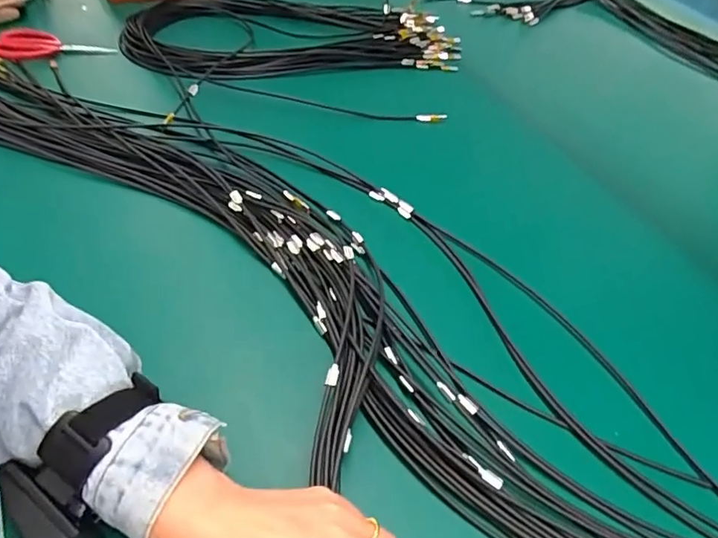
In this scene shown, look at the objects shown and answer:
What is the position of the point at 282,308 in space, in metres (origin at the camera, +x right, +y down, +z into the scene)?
(-0.068, 0.035, 0.483)

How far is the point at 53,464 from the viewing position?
1.002ft

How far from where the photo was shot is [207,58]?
73.4cm

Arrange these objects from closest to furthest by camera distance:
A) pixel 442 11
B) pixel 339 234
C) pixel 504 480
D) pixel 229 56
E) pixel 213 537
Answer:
pixel 213 537 < pixel 504 480 < pixel 339 234 < pixel 229 56 < pixel 442 11

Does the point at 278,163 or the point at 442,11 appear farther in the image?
the point at 442,11

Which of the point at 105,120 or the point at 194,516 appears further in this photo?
the point at 105,120

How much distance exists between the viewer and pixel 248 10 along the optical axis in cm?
86.8

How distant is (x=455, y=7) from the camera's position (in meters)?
0.989

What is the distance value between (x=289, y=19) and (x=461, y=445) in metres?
0.758

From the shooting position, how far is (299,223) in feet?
1.730

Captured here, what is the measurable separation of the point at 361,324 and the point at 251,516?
19.3 cm

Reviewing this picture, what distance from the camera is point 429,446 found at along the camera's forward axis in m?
0.386

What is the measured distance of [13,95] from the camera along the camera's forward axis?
0.644m

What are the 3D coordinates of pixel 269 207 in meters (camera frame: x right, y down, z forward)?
(-0.088, -0.060, 0.534)

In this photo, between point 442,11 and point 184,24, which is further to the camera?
point 442,11

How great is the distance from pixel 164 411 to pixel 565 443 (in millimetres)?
280

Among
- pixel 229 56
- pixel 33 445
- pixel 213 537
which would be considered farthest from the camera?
pixel 229 56

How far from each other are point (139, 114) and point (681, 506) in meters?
0.656

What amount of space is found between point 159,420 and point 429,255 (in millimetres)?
318

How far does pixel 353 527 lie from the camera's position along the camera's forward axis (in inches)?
11.74

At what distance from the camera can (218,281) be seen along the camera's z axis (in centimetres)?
52.0

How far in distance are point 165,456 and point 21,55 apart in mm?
647

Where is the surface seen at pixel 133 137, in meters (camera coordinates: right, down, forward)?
(-0.247, -0.144, 0.596)
